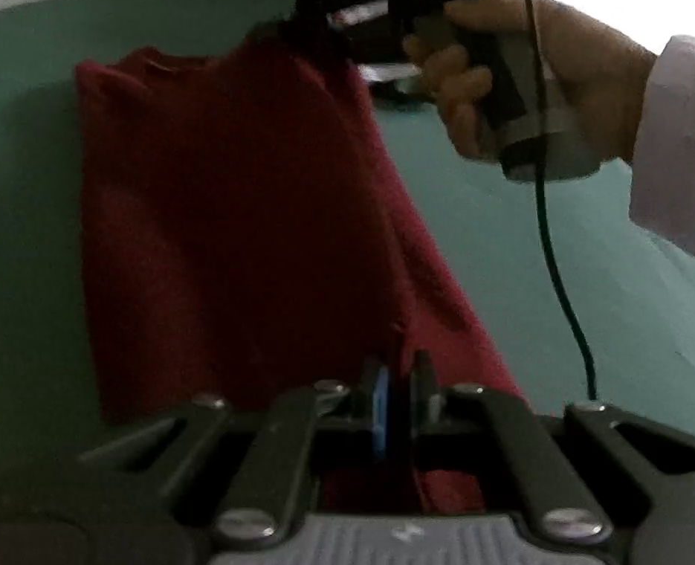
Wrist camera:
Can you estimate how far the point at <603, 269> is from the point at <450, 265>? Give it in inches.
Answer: 4.6
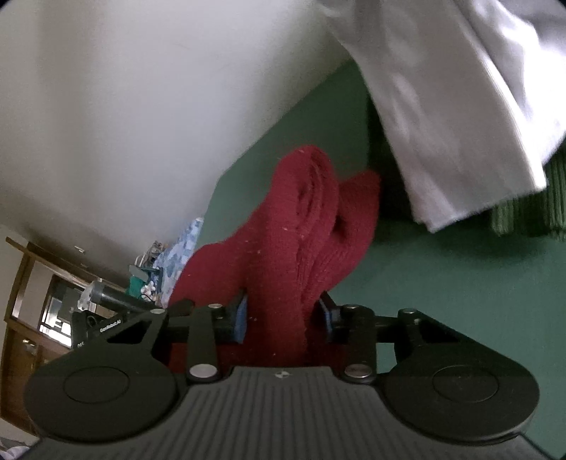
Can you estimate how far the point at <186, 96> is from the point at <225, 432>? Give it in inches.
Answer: 22.5
